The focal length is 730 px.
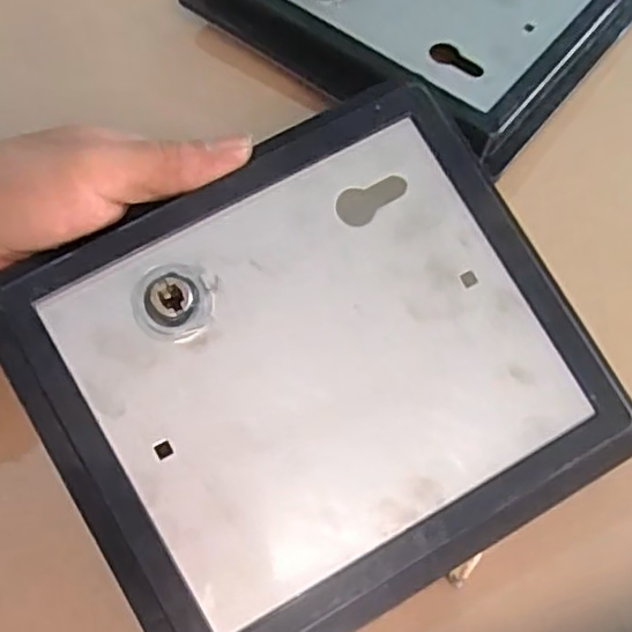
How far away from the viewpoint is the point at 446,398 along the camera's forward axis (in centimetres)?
29.1

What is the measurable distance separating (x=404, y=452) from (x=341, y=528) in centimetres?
3.9

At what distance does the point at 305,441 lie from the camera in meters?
0.278

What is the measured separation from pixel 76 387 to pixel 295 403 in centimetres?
8.4

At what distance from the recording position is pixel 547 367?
0.298 m

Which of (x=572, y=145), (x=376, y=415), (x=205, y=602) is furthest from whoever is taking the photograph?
(x=572, y=145)

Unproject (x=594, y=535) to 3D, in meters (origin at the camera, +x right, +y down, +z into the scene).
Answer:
(0.117, 0.093, 0.301)

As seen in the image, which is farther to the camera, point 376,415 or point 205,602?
point 376,415

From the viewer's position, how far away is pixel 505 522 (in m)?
0.285

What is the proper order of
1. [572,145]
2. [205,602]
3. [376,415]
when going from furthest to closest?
[572,145]
[376,415]
[205,602]

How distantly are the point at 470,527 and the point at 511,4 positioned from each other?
31.3 cm

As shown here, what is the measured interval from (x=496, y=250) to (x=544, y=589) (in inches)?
5.54

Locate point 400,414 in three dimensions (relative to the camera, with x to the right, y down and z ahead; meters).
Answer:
(0.033, 0.040, 0.287)

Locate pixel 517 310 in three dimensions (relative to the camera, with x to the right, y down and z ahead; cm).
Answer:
(8.2, -0.1, 30.4)

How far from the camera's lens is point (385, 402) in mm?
287

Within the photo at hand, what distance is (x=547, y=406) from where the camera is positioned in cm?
29.3

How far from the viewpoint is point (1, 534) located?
30.1cm

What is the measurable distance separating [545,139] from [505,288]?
14.3cm

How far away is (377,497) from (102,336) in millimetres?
122

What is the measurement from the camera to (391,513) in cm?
27.3

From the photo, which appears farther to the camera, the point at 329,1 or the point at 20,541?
the point at 329,1

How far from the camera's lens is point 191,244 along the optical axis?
0.955ft

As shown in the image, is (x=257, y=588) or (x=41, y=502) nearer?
(x=257, y=588)
